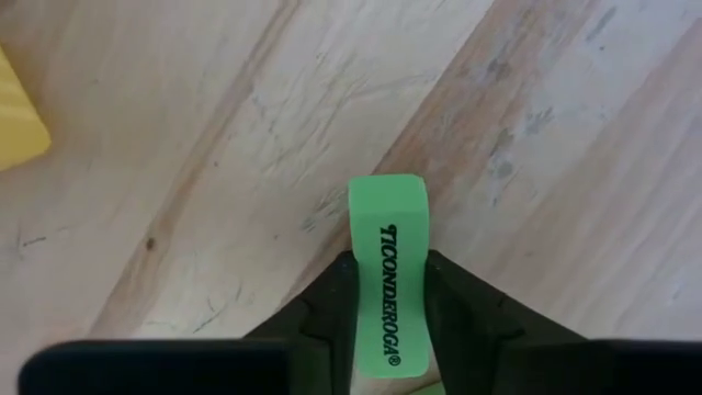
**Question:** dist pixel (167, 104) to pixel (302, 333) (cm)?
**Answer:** 8

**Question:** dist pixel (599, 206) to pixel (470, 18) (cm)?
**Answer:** 7

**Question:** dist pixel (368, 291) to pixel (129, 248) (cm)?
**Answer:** 8

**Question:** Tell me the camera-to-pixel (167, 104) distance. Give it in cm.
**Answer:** 10

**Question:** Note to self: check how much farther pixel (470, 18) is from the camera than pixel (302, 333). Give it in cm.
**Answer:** 4

